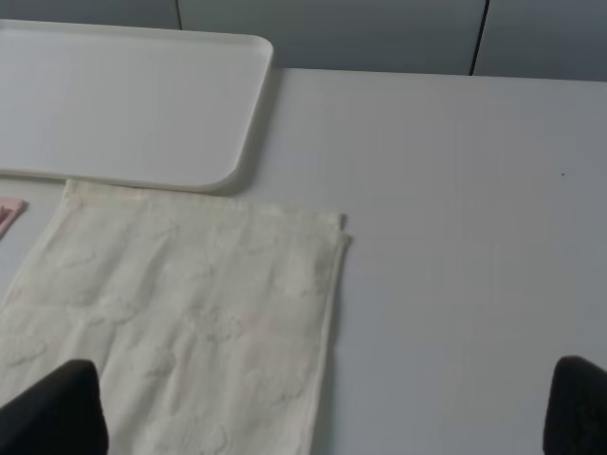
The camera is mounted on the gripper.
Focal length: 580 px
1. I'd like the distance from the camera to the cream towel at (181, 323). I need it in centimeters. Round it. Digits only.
42
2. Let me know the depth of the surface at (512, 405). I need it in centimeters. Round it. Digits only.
38
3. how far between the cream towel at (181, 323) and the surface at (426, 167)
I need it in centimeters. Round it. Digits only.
26
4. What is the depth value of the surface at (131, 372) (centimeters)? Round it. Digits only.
39
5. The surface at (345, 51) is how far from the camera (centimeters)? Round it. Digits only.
69
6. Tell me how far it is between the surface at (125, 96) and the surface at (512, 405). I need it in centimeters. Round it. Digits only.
46
